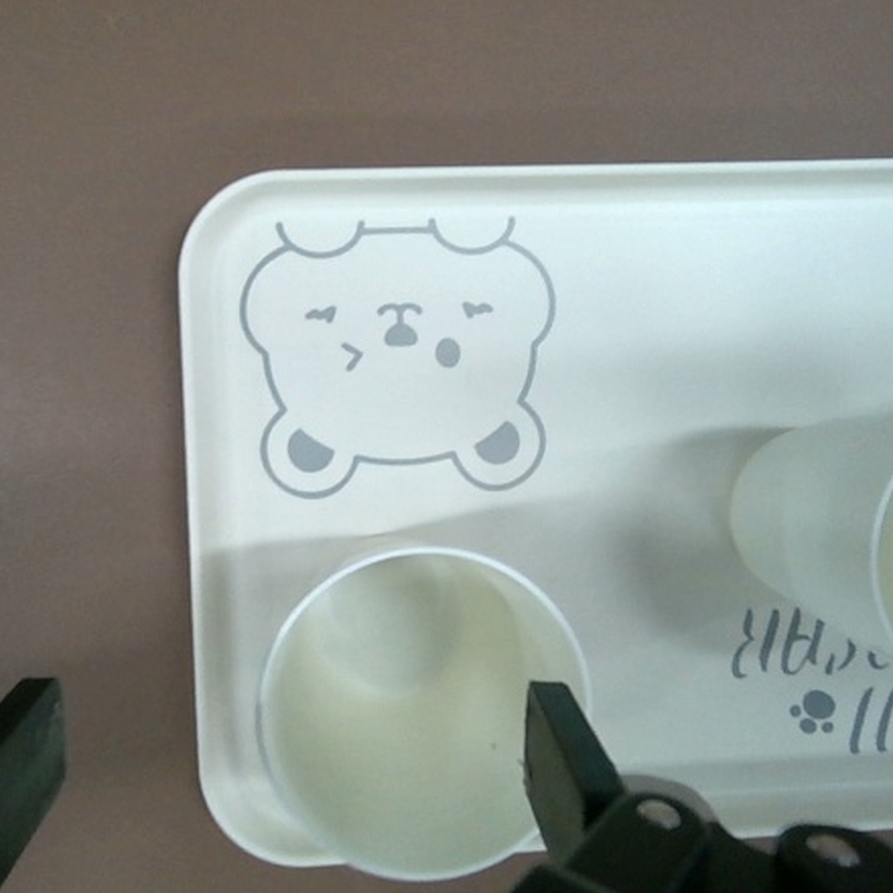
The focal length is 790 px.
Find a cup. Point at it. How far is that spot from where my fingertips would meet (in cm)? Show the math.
Where the fingertips would meet: pixel (293, 724), depth ≈ 16.4 cm
Cup: pixel (402, 666), depth ≈ 25.7 cm
Forward = object depth - fingertip depth = 25.7 - 16.4 = 9.3 cm
Right of the fingertips ≈ 3.0 cm
Down from the fingertips ≈ 1.6 cm
Distance = sqrt(forward^2 + right^2 + down^2) = sqrt(9.3^2 + 3.0^2 + 1.6^2) = 9.9 cm
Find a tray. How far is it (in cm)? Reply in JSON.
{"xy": [632, 321], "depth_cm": 26.1}
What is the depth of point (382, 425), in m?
0.258
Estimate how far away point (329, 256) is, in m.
0.256
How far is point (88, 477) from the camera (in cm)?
25.7
